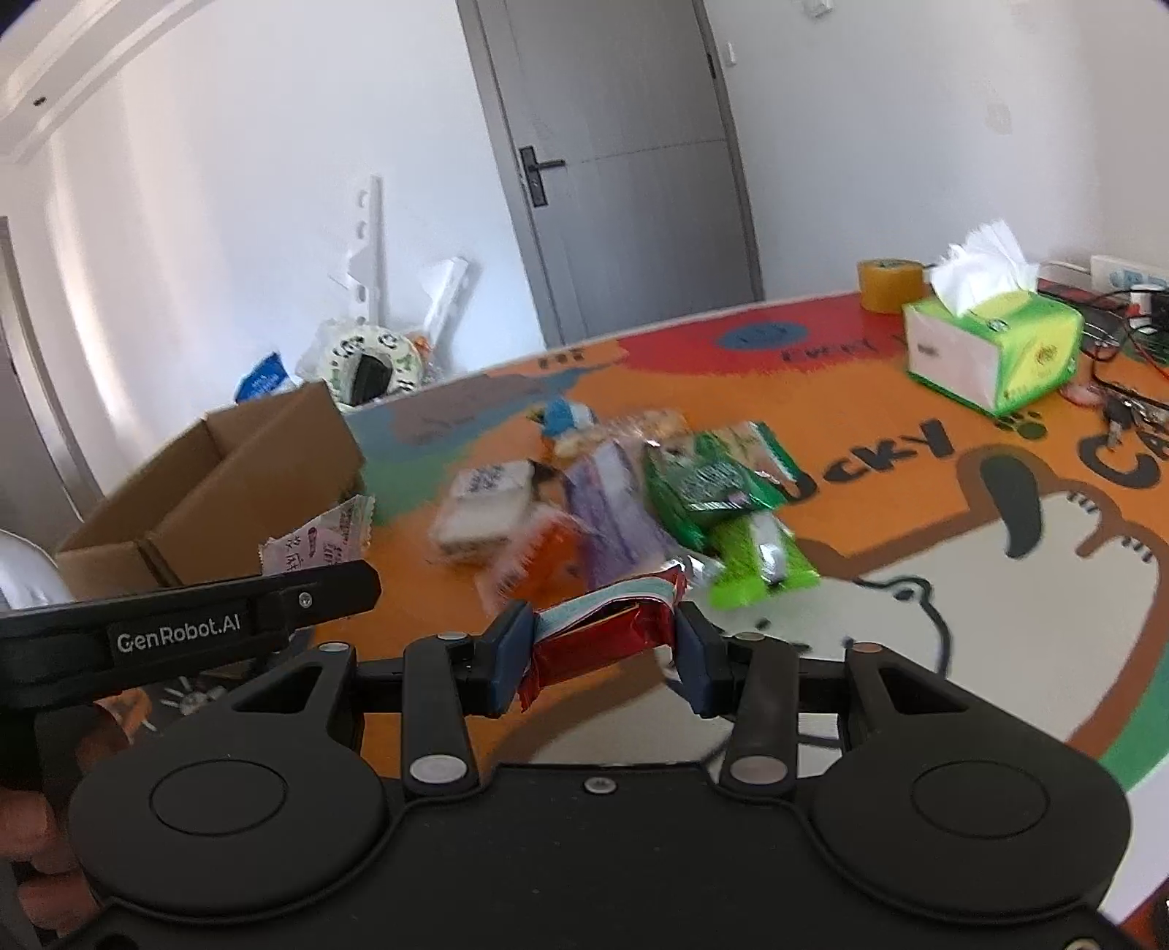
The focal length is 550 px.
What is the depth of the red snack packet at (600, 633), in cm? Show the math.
Actual span ≈ 1.9 cm
Edge pixels: (584, 596), (613, 662)
Span in the image = √((613 - 584)² + (662 - 596)²) = 72 px
Distance from the camera = focal length · actual span / span in the image = 550 · 1.9 / 72 = 14.5 cm
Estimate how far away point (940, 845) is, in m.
0.038
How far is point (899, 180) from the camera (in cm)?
92.0
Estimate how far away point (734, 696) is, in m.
0.092
